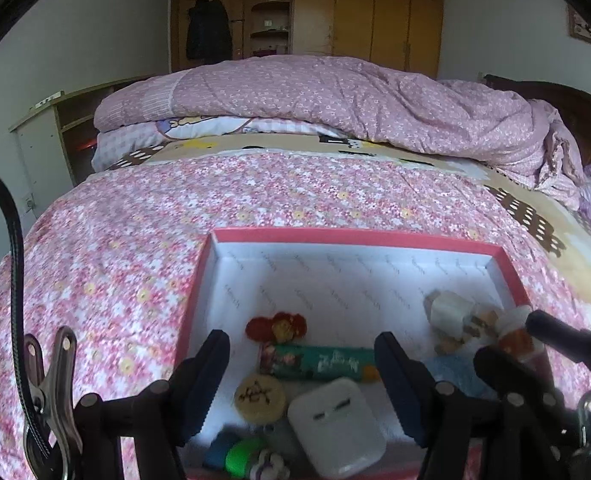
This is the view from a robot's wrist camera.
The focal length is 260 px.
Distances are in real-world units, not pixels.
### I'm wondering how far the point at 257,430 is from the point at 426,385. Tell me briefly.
Roughly 10cm in a straight line.

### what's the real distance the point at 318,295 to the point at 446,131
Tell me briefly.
59cm or so.

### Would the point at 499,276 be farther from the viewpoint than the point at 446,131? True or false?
false

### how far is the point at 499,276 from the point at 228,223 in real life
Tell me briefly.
Looks like 29cm.

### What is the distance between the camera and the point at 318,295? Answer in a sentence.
It's 19cm away.

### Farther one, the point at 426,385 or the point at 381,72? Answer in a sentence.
The point at 381,72 is the farther one.

